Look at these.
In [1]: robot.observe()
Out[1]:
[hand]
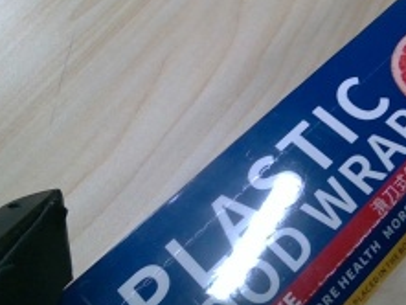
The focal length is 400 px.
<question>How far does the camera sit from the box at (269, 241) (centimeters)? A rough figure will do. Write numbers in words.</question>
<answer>Nine centimetres.</answer>
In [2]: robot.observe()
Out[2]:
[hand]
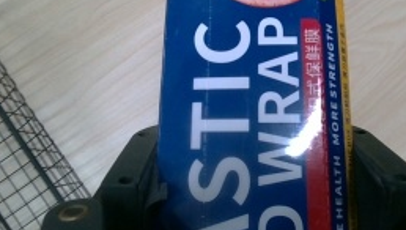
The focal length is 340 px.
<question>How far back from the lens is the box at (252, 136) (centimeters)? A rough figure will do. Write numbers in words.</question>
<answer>Eight centimetres.</answer>
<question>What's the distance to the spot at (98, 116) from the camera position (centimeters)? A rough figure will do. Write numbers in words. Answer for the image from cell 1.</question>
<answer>Seventeen centimetres.</answer>
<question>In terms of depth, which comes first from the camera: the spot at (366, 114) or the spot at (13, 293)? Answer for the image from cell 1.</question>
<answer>The spot at (13, 293).</answer>
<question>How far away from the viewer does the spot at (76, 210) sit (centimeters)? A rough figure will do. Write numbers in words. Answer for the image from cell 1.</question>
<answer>Fifteen centimetres.</answer>
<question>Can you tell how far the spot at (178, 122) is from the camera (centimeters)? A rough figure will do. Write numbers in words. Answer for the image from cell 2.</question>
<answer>Nine centimetres.</answer>
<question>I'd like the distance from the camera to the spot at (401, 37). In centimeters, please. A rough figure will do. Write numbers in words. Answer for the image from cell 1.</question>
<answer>Twelve centimetres.</answer>
